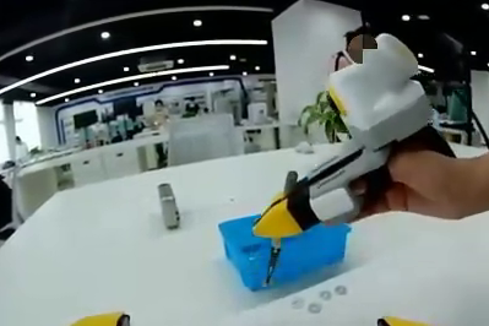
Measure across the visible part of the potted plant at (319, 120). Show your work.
True span ≈ 15.1 cm
Edge pixels: (310, 104), (332, 143)
Span in the image = √((332 - 310)² + (143 - 104)²) = 45 px
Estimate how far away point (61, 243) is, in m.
0.463
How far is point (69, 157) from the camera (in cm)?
217.7
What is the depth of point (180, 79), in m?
4.831
